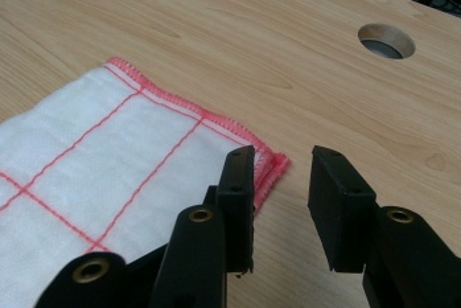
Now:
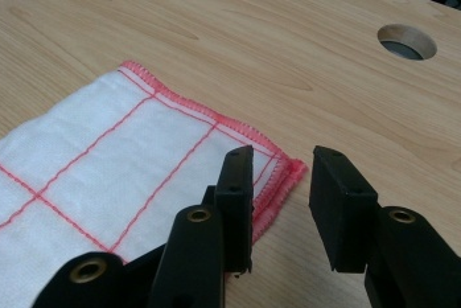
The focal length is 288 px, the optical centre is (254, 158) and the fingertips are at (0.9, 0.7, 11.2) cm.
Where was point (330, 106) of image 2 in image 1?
[310, 104]
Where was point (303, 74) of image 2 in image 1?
[283, 73]
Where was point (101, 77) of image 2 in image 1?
[87, 73]
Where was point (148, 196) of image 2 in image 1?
[134, 189]
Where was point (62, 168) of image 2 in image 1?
[49, 163]
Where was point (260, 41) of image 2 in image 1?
[243, 39]
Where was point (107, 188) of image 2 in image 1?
[94, 182]
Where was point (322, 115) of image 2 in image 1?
[302, 112]
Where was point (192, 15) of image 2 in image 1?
[176, 12]
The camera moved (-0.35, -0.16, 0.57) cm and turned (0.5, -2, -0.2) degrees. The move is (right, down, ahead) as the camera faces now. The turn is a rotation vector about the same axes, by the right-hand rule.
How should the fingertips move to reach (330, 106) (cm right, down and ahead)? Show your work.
Match in image 1: (310, 104)
Lens distortion: small
With the camera's turn undone = (310, 104) rotated by (-0.5, 2, 0.2) degrees = (321, 106)
Shift in x = 321 - 330 = -9 px, too small to triangulate
Depth by eye ≈ 19.3 cm
Right of the camera = (x - centre x) * depth / focal length = (330 - 254) * 19.3 / 288 = 5.1 cm
Down from the camera = (y - centre y) * depth / focal length = (106 - 158) * 19.3 / 288 = -3.5 cm
From the fingertips = (right, down, depth) - fingertips = (5.1, -3.5, 19.3) - (0.9, 0.7, 11.2) = (4.2, -4.2, 8.1) cm
Between the fingers? no
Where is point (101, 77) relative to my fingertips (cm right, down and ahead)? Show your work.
Match in image 1: (87, 73)
Lens distortion: small
With the camera's turn undone = (87, 73) rotated by (-0.5, 2, 0.2) degrees = (101, 77)
Shift in x = 101 - 101 = 0 px, too small to triangulate
Depth by eye ≈ 18.9 cm
Right of the camera ≈ -10.2 cm
Down from the camera ≈ -5.4 cm
From the fingertips = (right, down, depth) - fingertips = (-10.2, -5.4, 18.9) - (0.9, 0.7, 11.2) = (-11.1, -6.1, 7.7) cm
Between the fingers? no
